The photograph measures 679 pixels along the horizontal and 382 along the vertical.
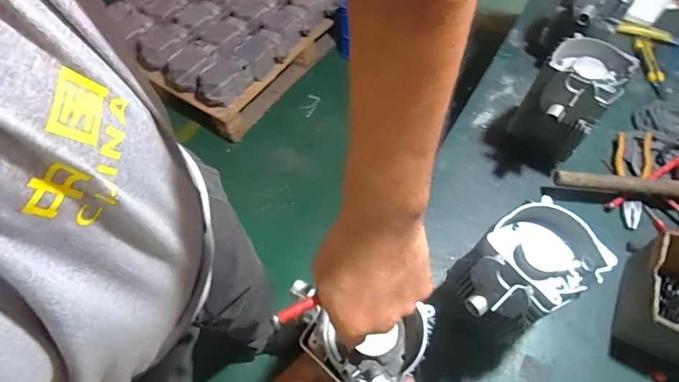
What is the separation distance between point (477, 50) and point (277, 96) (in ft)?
3.277

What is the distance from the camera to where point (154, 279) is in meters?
0.282

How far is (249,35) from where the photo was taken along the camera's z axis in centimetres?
172.5

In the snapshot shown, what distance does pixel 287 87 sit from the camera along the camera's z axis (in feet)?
6.101

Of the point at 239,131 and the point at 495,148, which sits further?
the point at 239,131

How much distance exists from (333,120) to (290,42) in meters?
0.384

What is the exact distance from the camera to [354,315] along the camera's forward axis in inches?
11.76

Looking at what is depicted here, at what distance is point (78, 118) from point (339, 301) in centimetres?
20.6

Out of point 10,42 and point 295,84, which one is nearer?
point 10,42

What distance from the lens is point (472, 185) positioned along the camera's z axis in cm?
77.7

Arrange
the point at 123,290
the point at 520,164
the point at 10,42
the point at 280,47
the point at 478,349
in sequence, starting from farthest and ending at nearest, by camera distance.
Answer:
the point at 280,47 > the point at 520,164 > the point at 478,349 > the point at 123,290 > the point at 10,42

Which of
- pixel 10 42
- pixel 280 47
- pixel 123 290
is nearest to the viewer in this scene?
pixel 10 42

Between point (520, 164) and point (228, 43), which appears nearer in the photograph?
point (520, 164)

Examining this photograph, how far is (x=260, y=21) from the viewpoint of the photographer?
174.5 centimetres

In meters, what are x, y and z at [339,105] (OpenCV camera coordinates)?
(0.002, -0.385, 1.828)

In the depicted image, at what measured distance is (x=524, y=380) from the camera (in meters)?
0.589

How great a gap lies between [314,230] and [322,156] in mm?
310

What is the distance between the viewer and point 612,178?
700 mm

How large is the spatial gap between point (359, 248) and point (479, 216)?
50.5cm

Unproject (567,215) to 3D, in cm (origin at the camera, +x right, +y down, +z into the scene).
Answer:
(27.5, 2.9, 49.2)

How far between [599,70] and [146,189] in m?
0.706

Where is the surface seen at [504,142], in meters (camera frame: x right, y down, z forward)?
(0.326, -0.096, 0.806)

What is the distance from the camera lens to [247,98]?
5.514 ft
